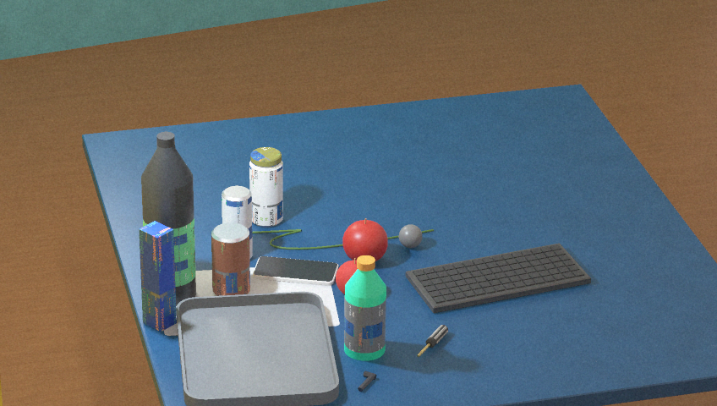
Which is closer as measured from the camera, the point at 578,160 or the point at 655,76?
the point at 578,160

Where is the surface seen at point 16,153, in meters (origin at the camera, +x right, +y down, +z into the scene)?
(-0.897, -0.130, 5.841)

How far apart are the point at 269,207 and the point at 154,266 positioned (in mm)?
404

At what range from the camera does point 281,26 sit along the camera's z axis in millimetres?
6554

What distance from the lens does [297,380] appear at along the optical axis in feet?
11.999

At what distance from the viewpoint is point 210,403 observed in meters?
3.574

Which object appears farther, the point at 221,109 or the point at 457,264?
the point at 221,109

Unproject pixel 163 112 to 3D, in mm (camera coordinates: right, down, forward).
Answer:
(-530, -247, 6060)

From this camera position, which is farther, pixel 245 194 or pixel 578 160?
pixel 578 160

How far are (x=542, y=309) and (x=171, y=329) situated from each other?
64.2cm

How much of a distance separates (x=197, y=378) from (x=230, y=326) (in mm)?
168

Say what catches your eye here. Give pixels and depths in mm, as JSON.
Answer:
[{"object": "bottle", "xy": [172, 208], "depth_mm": 3763}]

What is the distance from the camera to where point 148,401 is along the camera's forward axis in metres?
4.846

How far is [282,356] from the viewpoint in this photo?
146.41 inches

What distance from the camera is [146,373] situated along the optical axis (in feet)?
16.211

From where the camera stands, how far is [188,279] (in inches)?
151.44

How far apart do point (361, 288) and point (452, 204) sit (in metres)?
0.574

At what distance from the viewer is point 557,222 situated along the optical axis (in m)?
4.131
